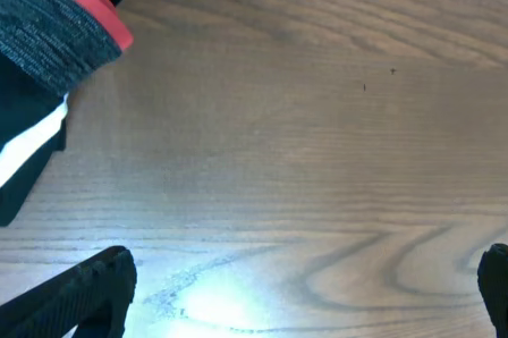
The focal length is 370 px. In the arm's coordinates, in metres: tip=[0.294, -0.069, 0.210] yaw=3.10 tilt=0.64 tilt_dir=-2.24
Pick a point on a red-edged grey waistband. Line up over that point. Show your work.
Red-edged grey waistband: at (23, 26)
Spot straight below the gripper: (196, 186)
Gap right in the image ≈ -0.087 m
Gap up in the image ≈ 0.079 m
Image right, in the arm's axes = (cos(yaw), sin(yaw)) = (cos(3.10), sin(3.10)) = (-0.999, 0.042)
Image up, in the arm's axes = (-sin(yaw), cos(yaw)) = (-0.042, -0.999)
Move = gap right × image right + gap up × image up = -0.087 × (-0.999, 0.042) + 0.079 × (-0.042, -0.999) = (0.084, -0.083) m
Goal = tip + move = (0.294, -0.069) + (0.084, -0.083) = (0.378, -0.152) m
Distance to move = √(0.084² + (-0.083)²) = 0.118 m
Lined up before moving (within 0.02 m)? 0.118 ≥ 0.02, so no
